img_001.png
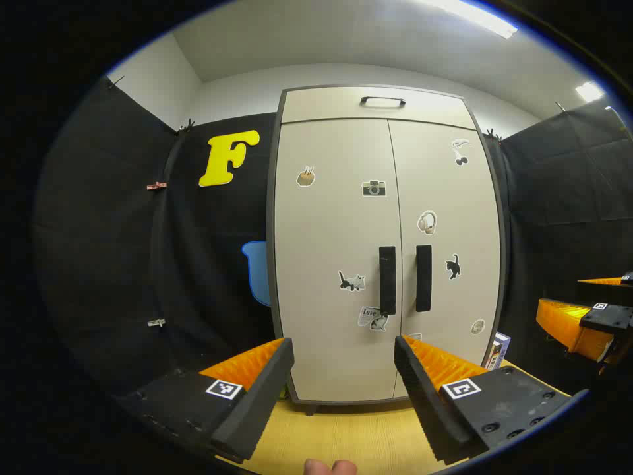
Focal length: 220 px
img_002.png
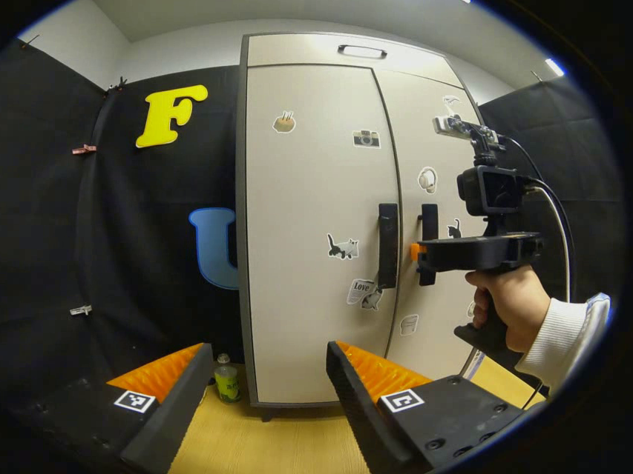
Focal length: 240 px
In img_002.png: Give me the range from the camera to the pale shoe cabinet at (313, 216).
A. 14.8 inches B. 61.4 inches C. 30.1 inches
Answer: A
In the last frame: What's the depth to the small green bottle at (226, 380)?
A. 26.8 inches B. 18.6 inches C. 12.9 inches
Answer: B
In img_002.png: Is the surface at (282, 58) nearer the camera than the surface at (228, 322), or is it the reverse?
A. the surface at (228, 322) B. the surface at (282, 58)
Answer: B
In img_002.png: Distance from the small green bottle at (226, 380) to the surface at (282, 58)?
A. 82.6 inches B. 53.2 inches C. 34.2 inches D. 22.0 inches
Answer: C
